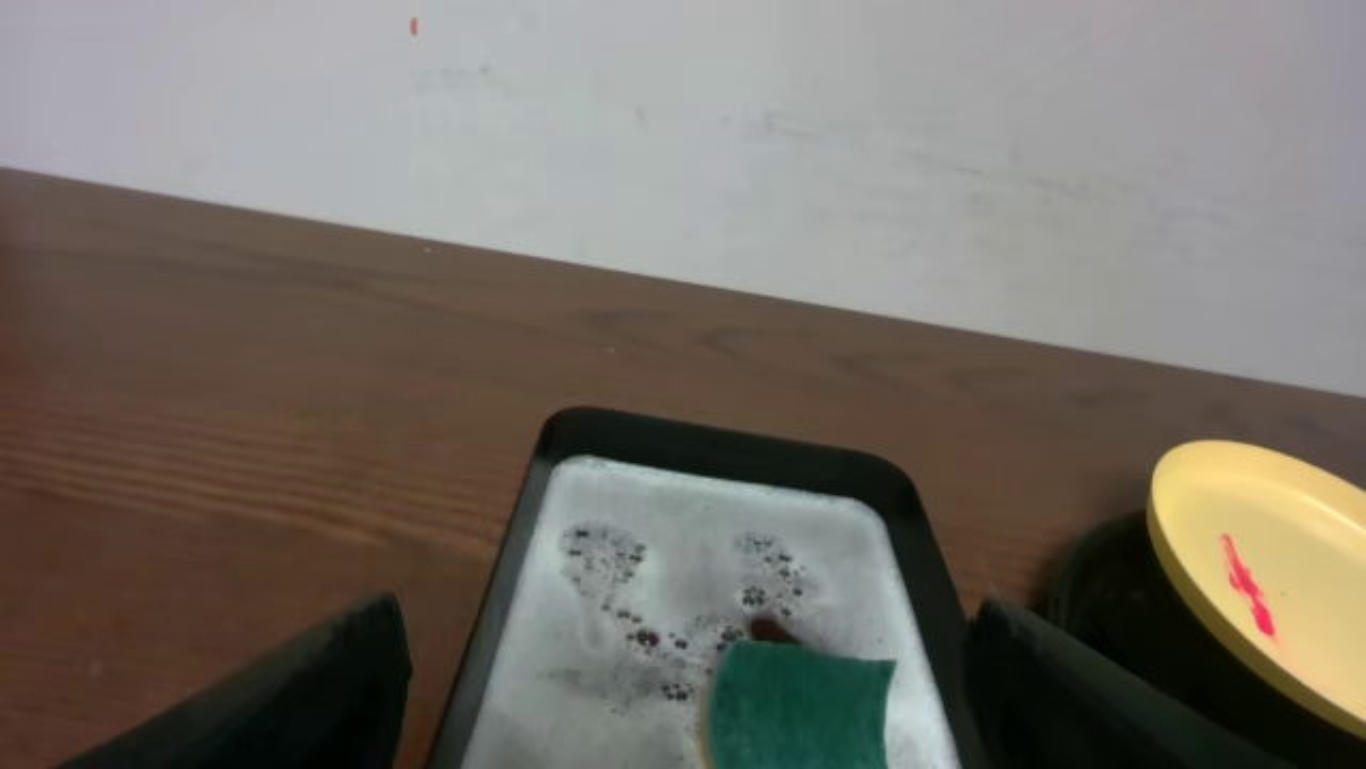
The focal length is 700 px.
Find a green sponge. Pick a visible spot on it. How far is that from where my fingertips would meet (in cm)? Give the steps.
Where the fingertips would meet: pixel (679, 631), depth ~ 9.5 cm
Green sponge: pixel (799, 701), depth ~ 24.7 cm
Ahead = object depth - fingertip depth = 24.7 - 9.5 = 15.2 cm
Right of the fingertips ~ 4.1 cm
Down from the fingertips ~ 7.9 cm
Straight-line distance = sqrt(ahead**2 + right**2 + down**2) = sqrt(15.2**2 + 4.1**2 + 7.9**2) = 17.6 cm
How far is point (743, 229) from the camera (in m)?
0.559
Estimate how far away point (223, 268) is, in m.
0.475
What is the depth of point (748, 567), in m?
0.321
